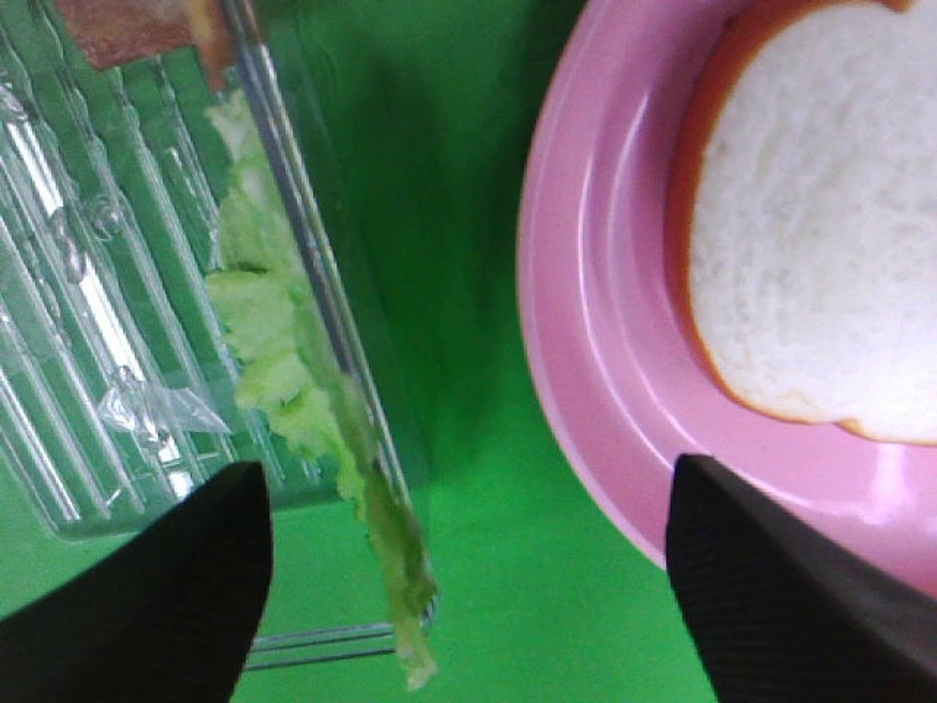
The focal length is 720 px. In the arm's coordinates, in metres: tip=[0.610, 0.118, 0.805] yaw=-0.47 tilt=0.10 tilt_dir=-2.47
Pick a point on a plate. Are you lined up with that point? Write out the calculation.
Plate: at (630, 402)
Spot straight below the gripper: (473, 322)
Gap right in the image ≈ 0.039 m
Gap up in the image ≈ -0.013 m
Image right, in the arm's axes = (cos(yaw), sin(yaw)) = (cos(-0.47), sin(-0.47)) = (0.892, -0.453)
Image up, in the arm's axes = (-sin(yaw), cos(yaw)) = (0.453, 0.892)
Move = gap right * image right + gap up * image up = 0.039 * (0.892, -0.453) + (-0.013) * (0.453, 0.892) = (0.029, -0.029) m
Goal = tip + move = (0.610, 0.118) + (0.029, -0.029) = (0.639, 0.089) m
Distance to move = sqrt(0.029^2 + (-0.029)^2) = 0.041 m
Lined up (within 0.02 m)? 0.041 >= 0.02, so no
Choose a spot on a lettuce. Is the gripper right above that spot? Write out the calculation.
Lettuce: at (284, 366)
Spot straight below the gripper: (473, 322)
Gap right in the image ≈ -0.049 m
Gap up in the image ≈ -0.012 m
Image right, in the arm's axes = (cos(yaw), sin(yaw)) = (cos(-0.47), sin(-0.47)) = (0.892, -0.453)
Image up, in the arm's axes = (-sin(yaw), cos(yaw)) = (0.453, 0.892)
Move = gap right * image right + gap up * image up = -0.049 * (0.892, -0.453) + (-0.012) * (0.453, 0.892) = (-0.049, 0.011) m
Goal = tip + move = (0.610, 0.118) + (-0.049, 0.011) = (0.561, 0.129) m
Distance to move = sqrt((-0.049)^2 + 0.011^2) = 0.050 m
Lined up (within 0.02 m)? 0.050 >= 0.02, so no
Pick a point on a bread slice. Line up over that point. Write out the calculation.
Bread slice: at (801, 208)
Spot straight below the gripper: (473, 322)
Gap right in the image ≈ 0.064 m
Gap up in the image ≈ 0.039 m
Image right, in the arm's axes = (cos(yaw), sin(yaw)) = (cos(-0.47), sin(-0.47)) = (0.892, -0.453)
Image up, in the arm's axes = (-sin(yaw), cos(yaw)) = (0.453, 0.892)
Move = gap right * image right + gap up * image up = 0.064 * (0.892, -0.453) + 0.039 * (0.453, 0.892) = (0.075, 0.006) m
Goal = tip + move = (0.610, 0.118) + (0.075, 0.006) = (0.685, 0.124) m
Distance to move = sqrt(0.075^2 + 0.006^2) = 0.075 m
Lined up to begin with (within 0.02 m)? 0.075 >= 0.02, so no
